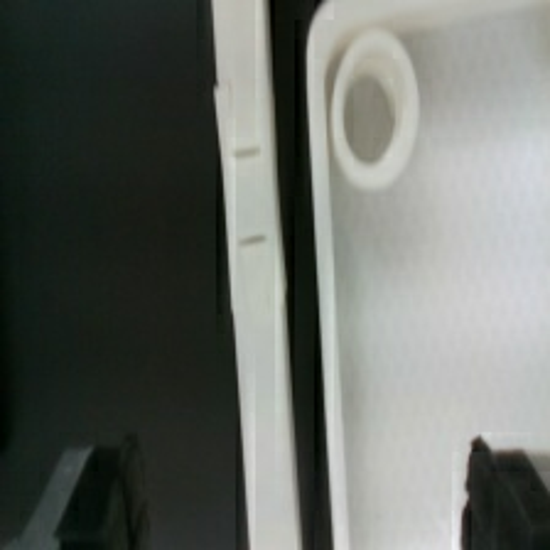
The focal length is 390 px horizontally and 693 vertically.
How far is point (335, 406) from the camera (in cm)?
18.4
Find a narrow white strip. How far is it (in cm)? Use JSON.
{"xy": [246, 295], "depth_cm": 16.0}
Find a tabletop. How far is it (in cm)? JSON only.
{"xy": [430, 320], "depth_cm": 18.1}
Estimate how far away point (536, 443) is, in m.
0.18
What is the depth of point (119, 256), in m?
0.19
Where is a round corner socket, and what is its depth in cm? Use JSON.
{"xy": [374, 111], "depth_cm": 17.8}
